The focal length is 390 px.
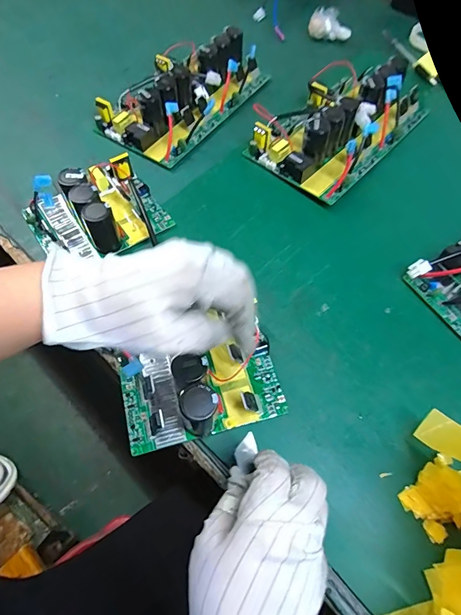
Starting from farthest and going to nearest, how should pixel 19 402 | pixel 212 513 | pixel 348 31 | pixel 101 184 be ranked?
pixel 19 402 > pixel 348 31 > pixel 101 184 > pixel 212 513

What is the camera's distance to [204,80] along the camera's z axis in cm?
54.5

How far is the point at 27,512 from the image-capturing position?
0.74 m

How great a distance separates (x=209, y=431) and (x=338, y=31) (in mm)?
671

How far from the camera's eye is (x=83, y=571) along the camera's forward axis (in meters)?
0.44

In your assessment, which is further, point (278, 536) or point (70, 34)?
point (70, 34)

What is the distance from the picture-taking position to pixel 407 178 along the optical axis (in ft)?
1.61

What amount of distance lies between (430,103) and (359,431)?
0.49 m

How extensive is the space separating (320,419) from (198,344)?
0.16 meters

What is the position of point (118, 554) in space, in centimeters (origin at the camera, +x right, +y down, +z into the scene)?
(-13.1, 28.8, 45.2)

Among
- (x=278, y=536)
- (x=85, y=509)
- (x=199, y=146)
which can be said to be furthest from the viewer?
(x=85, y=509)

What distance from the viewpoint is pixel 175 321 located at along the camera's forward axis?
9.05 inches

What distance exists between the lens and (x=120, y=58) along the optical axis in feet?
1.99

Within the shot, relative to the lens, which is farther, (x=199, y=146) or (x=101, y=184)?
(x=199, y=146)

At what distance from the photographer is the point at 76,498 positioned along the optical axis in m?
0.96

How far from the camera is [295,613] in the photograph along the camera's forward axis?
0.22 m

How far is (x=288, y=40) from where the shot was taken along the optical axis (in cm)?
65.5

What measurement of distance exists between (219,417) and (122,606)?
26.9 centimetres

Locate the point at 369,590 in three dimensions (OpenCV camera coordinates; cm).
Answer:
(10.0, 20.4, 28.0)

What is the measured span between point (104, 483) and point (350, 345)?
0.85 metres

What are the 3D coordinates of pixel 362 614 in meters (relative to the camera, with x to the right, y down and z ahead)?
(0.094, 0.218, 0.275)

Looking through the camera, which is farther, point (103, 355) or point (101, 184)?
point (101, 184)

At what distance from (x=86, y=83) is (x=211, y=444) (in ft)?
1.80
